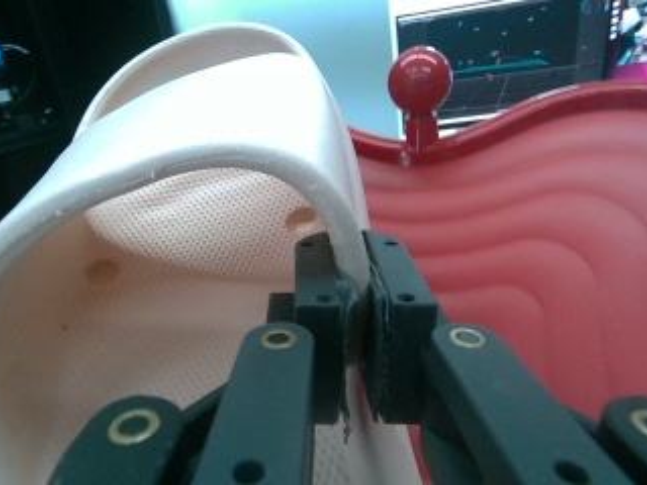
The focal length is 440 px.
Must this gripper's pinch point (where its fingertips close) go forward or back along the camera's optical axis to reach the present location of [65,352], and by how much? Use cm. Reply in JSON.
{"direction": "forward", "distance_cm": 2.9}

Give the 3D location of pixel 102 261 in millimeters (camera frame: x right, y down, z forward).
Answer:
(-84, 7, 163)

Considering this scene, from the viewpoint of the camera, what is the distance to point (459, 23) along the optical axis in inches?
56.74

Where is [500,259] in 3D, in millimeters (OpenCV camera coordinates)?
(79, 8, 198)

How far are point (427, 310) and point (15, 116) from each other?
130.4 centimetres

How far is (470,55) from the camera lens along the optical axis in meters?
1.48

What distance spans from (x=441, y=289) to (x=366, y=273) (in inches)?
4.61

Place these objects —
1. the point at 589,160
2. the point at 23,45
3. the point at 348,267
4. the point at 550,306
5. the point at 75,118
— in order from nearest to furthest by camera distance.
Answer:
the point at 348,267
the point at 550,306
the point at 589,160
the point at 23,45
the point at 75,118

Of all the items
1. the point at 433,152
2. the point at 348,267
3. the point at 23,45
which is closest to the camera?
the point at 348,267

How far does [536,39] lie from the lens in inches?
56.60

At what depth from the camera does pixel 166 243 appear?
0.555ft

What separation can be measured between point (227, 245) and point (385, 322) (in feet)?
0.34

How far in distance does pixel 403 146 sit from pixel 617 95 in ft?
0.34

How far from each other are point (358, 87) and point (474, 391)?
61.48 inches

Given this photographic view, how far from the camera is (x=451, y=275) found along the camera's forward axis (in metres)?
0.20

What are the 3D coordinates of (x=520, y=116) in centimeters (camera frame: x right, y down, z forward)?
(10.2, -6.5, 23.0)

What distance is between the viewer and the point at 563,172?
0.21 meters

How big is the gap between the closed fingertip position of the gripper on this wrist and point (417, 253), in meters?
0.11

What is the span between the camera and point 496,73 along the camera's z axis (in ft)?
4.91

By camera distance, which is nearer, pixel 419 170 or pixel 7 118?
pixel 419 170

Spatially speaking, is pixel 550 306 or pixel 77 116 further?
pixel 77 116

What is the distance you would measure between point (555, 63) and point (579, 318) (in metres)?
1.57

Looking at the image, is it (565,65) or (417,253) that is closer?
(417,253)

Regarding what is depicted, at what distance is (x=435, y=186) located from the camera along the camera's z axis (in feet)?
0.76

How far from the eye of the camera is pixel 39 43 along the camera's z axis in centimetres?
106.9

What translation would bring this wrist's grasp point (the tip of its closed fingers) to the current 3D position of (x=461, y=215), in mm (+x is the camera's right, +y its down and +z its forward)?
(63, -22, 106)

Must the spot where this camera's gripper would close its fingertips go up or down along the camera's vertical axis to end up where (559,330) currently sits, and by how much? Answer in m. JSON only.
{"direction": "down", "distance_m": 0.025}
